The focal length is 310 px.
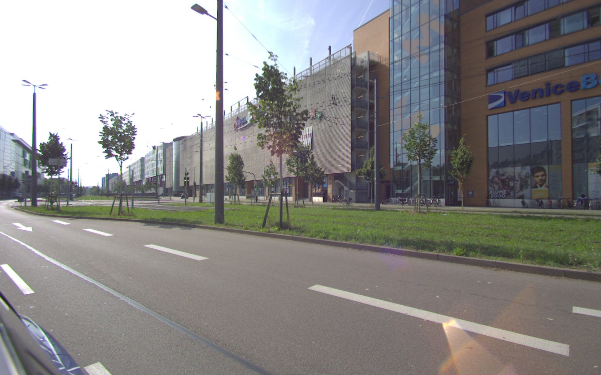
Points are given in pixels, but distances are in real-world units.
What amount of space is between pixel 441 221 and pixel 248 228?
419 inches

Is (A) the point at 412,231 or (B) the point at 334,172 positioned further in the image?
(B) the point at 334,172

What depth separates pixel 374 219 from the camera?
57.3ft

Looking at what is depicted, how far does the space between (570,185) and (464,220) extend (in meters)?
23.0

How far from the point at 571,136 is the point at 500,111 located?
7017 mm

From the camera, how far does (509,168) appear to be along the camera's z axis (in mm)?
34754

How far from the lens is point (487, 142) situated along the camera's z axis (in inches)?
1437

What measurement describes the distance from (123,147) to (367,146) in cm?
3729

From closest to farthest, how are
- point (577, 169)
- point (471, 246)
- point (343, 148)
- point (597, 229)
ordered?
point (471, 246) < point (597, 229) < point (577, 169) < point (343, 148)

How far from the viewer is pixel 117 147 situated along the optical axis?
59.2 ft

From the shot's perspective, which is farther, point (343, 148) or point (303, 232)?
point (343, 148)

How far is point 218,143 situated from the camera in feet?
42.2

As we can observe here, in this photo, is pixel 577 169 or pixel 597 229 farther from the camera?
pixel 577 169

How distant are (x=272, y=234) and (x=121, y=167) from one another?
1314 centimetres

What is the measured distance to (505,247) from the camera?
6986mm

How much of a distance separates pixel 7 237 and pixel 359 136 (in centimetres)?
4497

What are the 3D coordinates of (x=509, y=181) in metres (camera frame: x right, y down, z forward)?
(23.75, -0.55, 34.75)

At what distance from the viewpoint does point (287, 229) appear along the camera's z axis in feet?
33.4

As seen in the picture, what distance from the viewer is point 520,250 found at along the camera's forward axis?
678 cm

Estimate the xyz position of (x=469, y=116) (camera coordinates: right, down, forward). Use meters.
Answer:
(21.12, -8.32, 37.98)

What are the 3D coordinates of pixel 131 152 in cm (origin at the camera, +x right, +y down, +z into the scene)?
(-981, -196, 1864)

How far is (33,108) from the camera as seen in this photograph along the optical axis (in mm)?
31535

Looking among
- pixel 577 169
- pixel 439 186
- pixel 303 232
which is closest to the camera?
pixel 303 232
